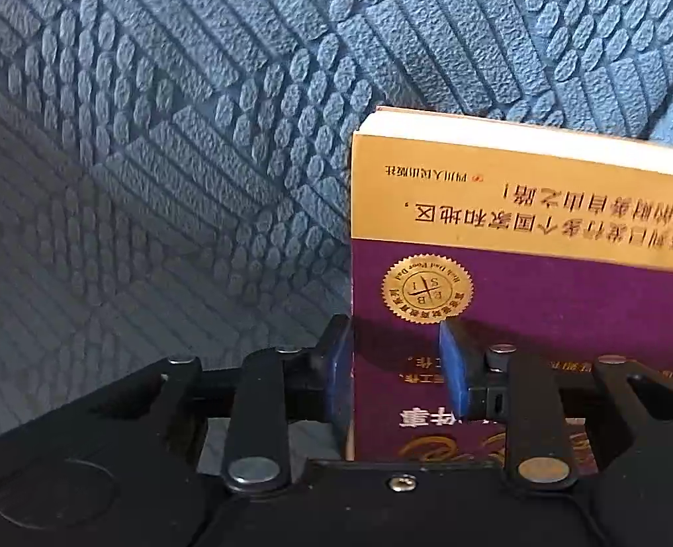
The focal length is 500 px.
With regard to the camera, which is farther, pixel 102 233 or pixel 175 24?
pixel 102 233

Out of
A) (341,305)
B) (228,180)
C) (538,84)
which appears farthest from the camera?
(341,305)

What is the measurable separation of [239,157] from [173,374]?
0.132 meters

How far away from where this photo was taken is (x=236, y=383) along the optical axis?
0.316 feet

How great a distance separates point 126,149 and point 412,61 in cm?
12.3

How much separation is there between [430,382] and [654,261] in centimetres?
7.9

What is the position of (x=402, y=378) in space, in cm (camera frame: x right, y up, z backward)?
(2.1, -3.4, -15.8)

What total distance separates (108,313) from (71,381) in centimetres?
4.3

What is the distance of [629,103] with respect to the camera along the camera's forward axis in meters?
0.179

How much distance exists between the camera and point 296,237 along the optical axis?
247 mm

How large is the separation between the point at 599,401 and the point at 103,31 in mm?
188

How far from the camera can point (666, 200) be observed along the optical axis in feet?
0.338

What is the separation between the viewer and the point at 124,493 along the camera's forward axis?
0.191 ft

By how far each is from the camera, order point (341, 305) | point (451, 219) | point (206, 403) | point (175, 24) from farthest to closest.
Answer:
point (341, 305)
point (175, 24)
point (451, 219)
point (206, 403)

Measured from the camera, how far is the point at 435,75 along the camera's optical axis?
0.588 ft

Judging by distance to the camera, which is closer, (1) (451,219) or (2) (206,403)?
(2) (206,403)

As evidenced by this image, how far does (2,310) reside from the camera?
8.95 inches

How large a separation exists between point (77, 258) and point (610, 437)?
23.8cm

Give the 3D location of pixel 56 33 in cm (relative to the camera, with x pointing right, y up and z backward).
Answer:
(-11.0, 8.5, -15.0)

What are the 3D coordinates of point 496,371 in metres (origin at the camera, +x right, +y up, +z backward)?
(0.033, -0.021, -0.098)

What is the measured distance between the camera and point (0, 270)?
8.74 inches

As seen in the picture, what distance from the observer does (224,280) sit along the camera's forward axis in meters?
0.256

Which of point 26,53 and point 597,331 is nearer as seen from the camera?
point 597,331
